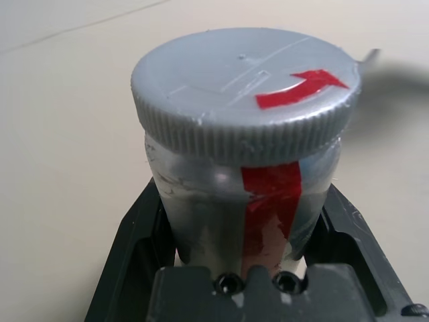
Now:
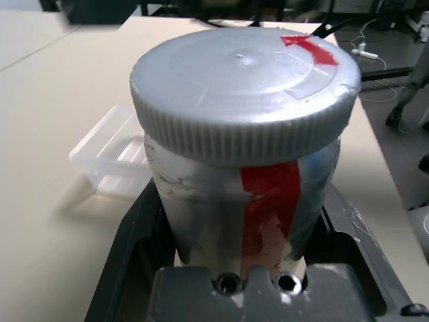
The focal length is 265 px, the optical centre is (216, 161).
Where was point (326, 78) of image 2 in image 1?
moved
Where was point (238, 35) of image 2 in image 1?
moved
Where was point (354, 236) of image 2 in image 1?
on the gripper
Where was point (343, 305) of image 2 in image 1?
on the gripper
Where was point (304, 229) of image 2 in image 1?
on the gripper
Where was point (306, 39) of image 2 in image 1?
moved
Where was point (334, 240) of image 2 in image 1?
on the gripper
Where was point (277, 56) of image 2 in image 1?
moved
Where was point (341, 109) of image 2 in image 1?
on the gripper
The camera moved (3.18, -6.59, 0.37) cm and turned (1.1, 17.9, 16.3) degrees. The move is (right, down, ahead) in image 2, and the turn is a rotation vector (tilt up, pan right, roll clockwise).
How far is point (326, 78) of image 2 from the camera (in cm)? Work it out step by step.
In image 1: it moved, so can't triangulate
Depth ≈ 5.8 cm
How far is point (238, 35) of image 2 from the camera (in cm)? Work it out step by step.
In image 1: it moved, so can't triangulate
Depth ≈ 7.6 cm
